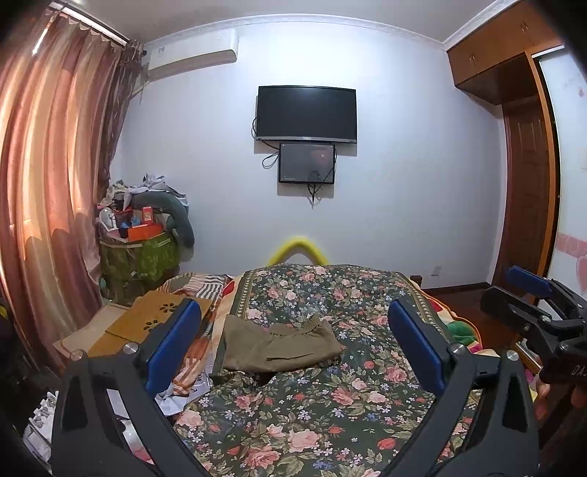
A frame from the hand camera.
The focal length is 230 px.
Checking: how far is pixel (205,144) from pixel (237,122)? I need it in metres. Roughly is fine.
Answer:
Approx. 0.3m.
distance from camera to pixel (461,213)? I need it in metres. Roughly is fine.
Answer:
Approx. 1.7m.
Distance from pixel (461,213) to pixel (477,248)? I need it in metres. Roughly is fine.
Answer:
Approx. 0.5m.
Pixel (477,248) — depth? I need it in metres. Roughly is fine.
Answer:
Approx. 1.7m.
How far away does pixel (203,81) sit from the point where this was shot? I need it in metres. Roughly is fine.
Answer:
Approx. 1.4m.
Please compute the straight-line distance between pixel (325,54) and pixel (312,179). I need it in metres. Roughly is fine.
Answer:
Approx. 1.1m.
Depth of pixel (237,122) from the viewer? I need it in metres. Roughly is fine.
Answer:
Approx. 1.5m.
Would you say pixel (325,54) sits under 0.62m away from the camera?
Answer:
No.
